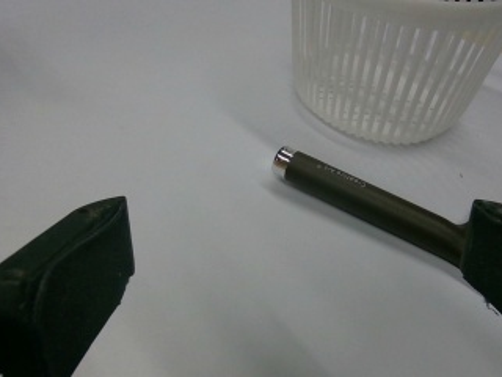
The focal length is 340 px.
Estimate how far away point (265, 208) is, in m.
0.199
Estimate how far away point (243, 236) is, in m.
0.187
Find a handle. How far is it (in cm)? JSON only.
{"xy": [360, 195], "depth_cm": 18.1}
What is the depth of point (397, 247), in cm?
18.1
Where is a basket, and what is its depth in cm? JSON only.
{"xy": [397, 71], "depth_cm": 18.0}
